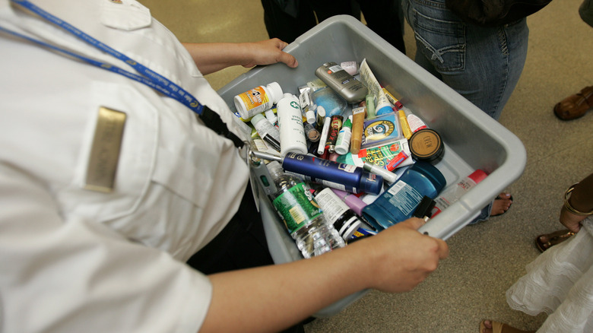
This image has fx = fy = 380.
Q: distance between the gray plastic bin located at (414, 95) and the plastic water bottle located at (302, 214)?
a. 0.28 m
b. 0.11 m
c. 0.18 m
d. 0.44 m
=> a
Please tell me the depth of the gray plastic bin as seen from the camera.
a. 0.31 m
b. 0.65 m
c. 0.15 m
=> b
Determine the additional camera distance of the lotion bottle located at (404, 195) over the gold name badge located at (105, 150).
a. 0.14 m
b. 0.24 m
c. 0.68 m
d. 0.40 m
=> b
